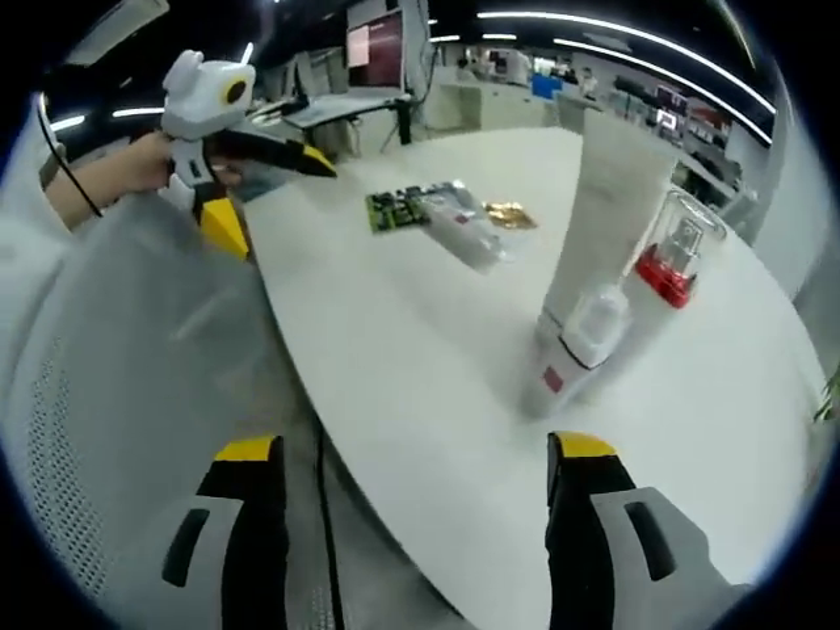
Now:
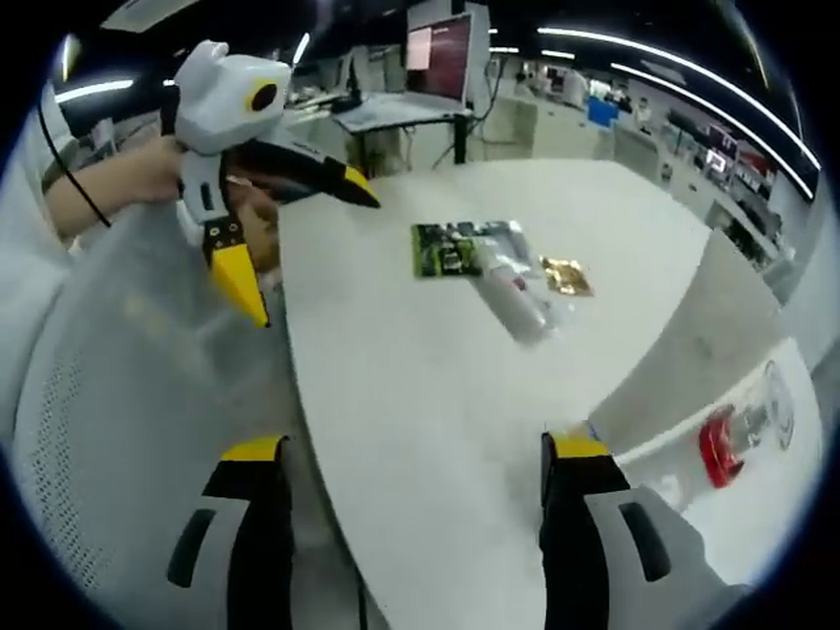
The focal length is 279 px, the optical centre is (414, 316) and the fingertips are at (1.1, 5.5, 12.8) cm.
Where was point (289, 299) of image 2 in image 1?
[265, 271]
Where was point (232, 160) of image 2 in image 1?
[211, 149]
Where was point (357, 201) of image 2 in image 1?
[317, 173]
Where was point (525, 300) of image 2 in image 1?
[470, 231]
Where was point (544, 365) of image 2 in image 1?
[498, 285]
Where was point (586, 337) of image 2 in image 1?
[533, 258]
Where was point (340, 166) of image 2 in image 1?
[299, 145]
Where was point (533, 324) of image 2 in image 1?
[481, 251]
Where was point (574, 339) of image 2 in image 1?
[522, 260]
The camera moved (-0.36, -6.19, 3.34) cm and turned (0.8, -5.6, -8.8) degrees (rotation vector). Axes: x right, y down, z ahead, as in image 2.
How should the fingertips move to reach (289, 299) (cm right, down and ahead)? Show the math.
Match in image 1: (265, 271)
Lens distortion: too large to triangulate
Depth ≈ 30.6 cm
Right of the camera ≈ -14.8 cm
Down from the camera ≈ -2.0 cm
From the fingertips = (right, down, depth) - fingertips = (-14.8, -2.0, 30.6) - (1.1, 5.5, 12.8) = (-15.9, -7.5, 17.8) cm
Between the fingers? no
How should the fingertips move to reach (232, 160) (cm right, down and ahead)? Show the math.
Match in image 1: (211, 149)
Lens distortion: too large to triangulate
Depth ≈ 16.3 cm
Right of the camera ≈ -14.6 cm
Down from the camera ≈ -12.5 cm
From the fingertips = (right, down, depth) - fingertips = (-14.6, -12.5, 16.3) - (1.1, 5.5, 12.8) = (-15.7, -18.0, 3.5) cm
Between the fingers? no
